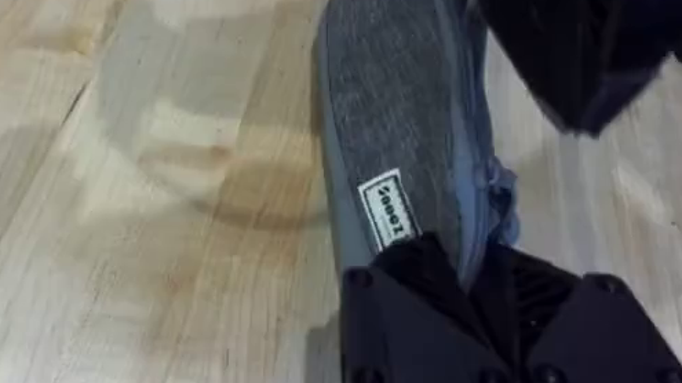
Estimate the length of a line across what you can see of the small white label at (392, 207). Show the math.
Real span ≈ 2.0 cm
Edges: (366, 216), (408, 202)
Span in pixels = √((408 − 366)² + (216 − 202)²) = 44 px
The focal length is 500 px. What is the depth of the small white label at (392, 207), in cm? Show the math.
Depth = focal length × real span / span in pixels = 500 × 2.0 / 44 = 22.7 cm
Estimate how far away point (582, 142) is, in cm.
31.4
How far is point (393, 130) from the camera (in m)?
0.224
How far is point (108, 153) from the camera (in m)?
0.264
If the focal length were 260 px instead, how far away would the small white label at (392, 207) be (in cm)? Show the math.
Depth = focal length × real span / span in pixels = 260 × 2.0 / 44 = 11.8 cm
